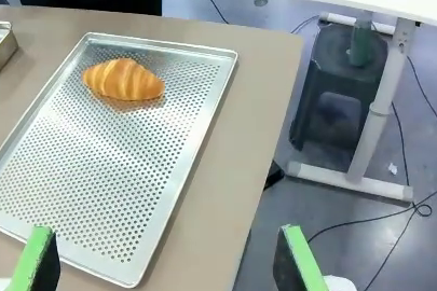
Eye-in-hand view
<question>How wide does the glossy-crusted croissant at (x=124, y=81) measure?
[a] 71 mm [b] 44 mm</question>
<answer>a</answer>
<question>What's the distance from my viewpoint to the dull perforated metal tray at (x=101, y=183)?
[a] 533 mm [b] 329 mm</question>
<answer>a</answer>
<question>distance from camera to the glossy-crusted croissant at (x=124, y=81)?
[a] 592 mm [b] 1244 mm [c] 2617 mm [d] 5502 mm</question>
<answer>a</answer>
